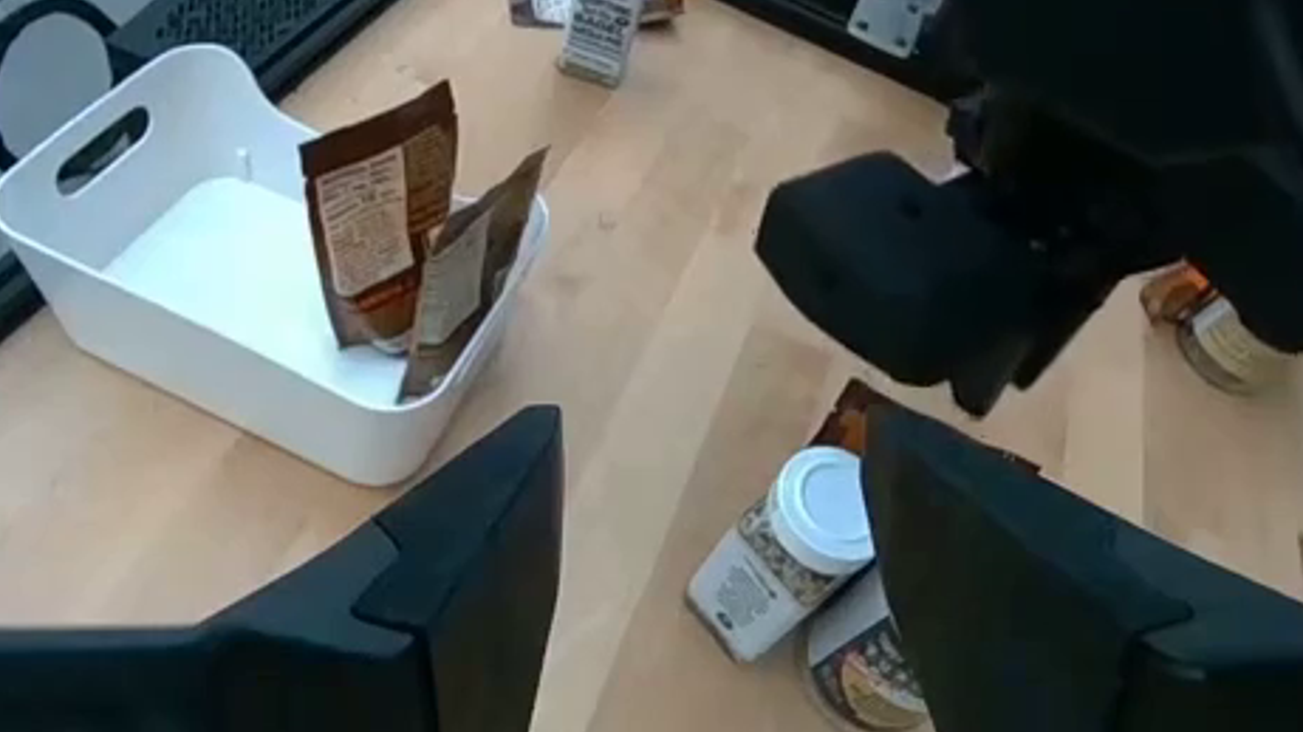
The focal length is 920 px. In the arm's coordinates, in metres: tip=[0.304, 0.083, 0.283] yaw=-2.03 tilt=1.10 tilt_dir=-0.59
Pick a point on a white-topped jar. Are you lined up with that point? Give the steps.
White-topped jar: pixel (792, 549)
Where the gripper would land if lowered straight down: below the picture
Offset right in the picture ≈ 0.093 m
Offset up in the picture ≈ 0.091 m
Picture right, in the arm's axes = (cos(yaw), sin(yaw)) = (cos(-2.03), sin(-2.03)) = (-0.443, -0.896)
Picture up, in the arm's axes = (-sin(yaw), cos(yaw)) = (0.896, -0.443)
Move = offset right * picture right + offset up * picture up = 0.093 * (-0.443, -0.896) + 0.091 * (0.896, -0.443) = (0.040, -0.124) m
Target = tip + move = (0.304, 0.083) + (0.040, -0.124) = (0.344, -0.041) m
Length of the move = sqrt(0.040^2 + (-0.124)^2) = 0.130 m
Lined up (within 0.02 m)? 0.130 >= 0.02, so no
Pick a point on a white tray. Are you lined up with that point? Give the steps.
White tray: pixel (162, 250)
Where the gripper would land if lowered straight down: below the picture
Offset right in the picture ≈ -0.177 m
Offset up in the picture ≈ 0.255 m
Picture right, in the arm's axes = (cos(yaw), sin(yaw)) = (cos(-2.03), sin(-2.03)) = (-0.443, -0.896)
Picture up, in the arm's axes = (-sin(yaw), cos(yaw)) = (0.896, -0.443)
Move = offset right * picture right + offset up * picture up = -0.177 * (-0.443, -0.896) + 0.255 * (0.896, -0.443) = (0.307, 0.046) m
Target = tip + move = (0.304, 0.083) + (0.307, 0.046) = (0.611, 0.129) m
Length of the move = sqrt(0.307^2 + 0.046^2) = 0.310 m
Lined up (within 0.02 m)? 0.310 >= 0.02, so no
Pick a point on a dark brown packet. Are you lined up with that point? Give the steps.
Dark brown packet: pixel (377, 162)
Where the gripper would land if lowered straight down: below the picture
Offset right in the picture ≈ -0.073 m
Offset up in the picture ≈ 0.219 m
Picture right, in the arm's axes = (cos(yaw), sin(yaw)) = (cos(-2.03), sin(-2.03)) = (-0.443, -0.896)
Picture up, in the arm's axes = (-sin(yaw), cos(yaw)) = (0.896, -0.443)
Move = offset right * picture right + offset up * picture up = -0.073 * (-0.443, -0.896) + 0.219 * (0.896, -0.443) = (0.229, -0.032) m
Target = tip + move = (0.304, 0.083) + (0.229, -0.032) = (0.533, 0.051) m
Length of the move = sqrt(0.229^2 + (-0.032)^2) = 0.231 m
Lined up (within 0.02 m)? 0.231 >= 0.02, so no
